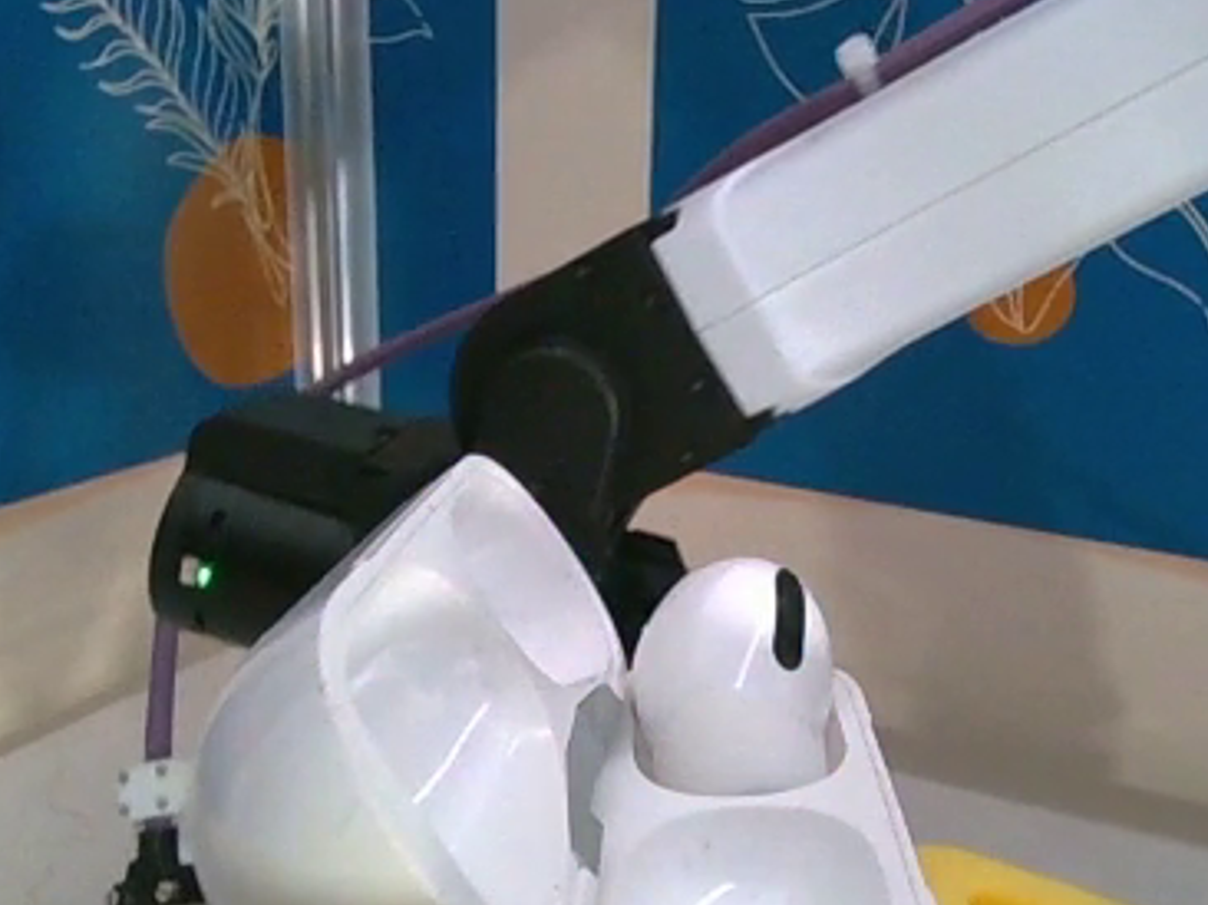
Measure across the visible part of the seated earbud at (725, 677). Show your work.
Actual size ≈ 1.4 cm
Edge pixels: (632, 677), (836, 677)
Size in pixels = 836 - 632 = 204 px
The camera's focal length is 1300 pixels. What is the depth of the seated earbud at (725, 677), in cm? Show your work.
Depth = focal length × actual size / size in pixels = 1300 × 1.4 / 204 = 8.9 cm
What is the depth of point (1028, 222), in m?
0.289
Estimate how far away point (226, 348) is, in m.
0.836
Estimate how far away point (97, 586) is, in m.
0.764
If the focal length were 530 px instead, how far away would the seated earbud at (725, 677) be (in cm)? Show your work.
Depth = focal length × actual size / size in pixels = 530 × 1.4 / 204 = 3.6 cm
